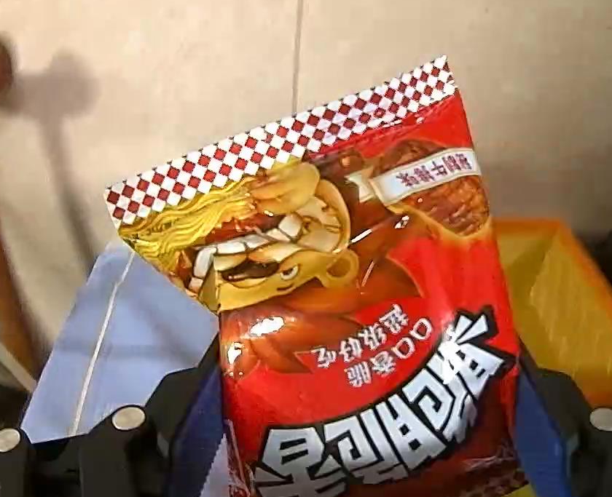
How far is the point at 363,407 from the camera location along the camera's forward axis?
0.287 ft

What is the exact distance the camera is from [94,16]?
15.16 inches

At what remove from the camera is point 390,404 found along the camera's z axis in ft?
0.287

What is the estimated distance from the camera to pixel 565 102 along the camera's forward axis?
0.413m

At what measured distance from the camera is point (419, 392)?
88 millimetres

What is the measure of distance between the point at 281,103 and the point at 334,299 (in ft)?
1.266

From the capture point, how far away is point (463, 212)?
0.313 feet

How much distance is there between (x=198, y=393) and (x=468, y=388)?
2.21 inches

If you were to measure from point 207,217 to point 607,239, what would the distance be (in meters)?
0.518

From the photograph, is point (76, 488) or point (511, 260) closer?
point (76, 488)

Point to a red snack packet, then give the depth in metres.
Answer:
(359, 315), 0.091 metres

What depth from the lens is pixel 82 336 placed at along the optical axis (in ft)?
1.437

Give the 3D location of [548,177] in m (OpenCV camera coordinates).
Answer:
(0.290, -0.083, 0.477)

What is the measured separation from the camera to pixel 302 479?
87 mm

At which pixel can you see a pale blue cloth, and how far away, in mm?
(119, 337), 441 mm

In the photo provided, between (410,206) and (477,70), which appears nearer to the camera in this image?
(410,206)

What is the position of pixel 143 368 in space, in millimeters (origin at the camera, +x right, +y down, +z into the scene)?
(-163, 119, 413)

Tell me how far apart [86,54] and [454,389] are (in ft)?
1.590

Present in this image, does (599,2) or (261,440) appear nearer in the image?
(261,440)

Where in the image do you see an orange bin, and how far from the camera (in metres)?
(585,315), 0.379 metres
